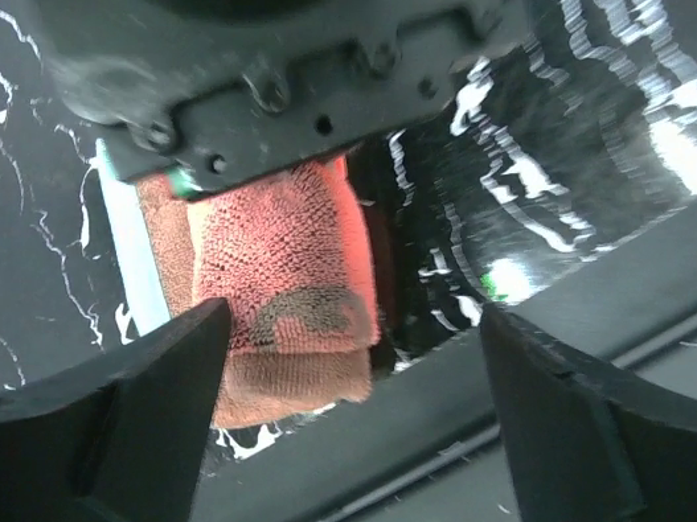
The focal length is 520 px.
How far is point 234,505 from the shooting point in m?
0.222

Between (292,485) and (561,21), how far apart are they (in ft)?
0.716

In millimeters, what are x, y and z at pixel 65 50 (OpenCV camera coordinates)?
(-42, -31, 77)

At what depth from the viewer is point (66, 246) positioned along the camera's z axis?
239 millimetres

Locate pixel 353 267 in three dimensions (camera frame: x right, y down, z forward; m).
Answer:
(0.002, 0.002, 0.163)

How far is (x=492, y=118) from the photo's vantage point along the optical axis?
20.2cm

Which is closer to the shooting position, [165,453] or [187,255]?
[165,453]

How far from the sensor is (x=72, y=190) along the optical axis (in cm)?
23.9

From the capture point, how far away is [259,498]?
0.220 metres

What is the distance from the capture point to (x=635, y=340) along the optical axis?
0.635ft

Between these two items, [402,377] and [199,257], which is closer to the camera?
[199,257]

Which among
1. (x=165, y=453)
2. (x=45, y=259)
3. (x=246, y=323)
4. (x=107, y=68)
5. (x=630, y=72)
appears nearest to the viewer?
(x=107, y=68)

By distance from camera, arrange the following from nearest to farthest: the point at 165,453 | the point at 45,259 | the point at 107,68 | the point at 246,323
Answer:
the point at 107,68
the point at 165,453
the point at 246,323
the point at 45,259

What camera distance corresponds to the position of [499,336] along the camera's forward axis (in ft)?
0.440

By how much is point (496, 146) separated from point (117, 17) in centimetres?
15.7

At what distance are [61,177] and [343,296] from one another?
0.163 m

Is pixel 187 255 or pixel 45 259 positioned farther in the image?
pixel 45 259

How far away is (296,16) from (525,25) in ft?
0.151

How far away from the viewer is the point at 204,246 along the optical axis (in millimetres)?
165

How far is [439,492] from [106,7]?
0.192 m

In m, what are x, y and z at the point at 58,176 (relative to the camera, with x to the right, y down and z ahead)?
(-0.135, -0.039, 0.241)

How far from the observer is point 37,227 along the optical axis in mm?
242

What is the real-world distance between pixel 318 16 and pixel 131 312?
0.183m
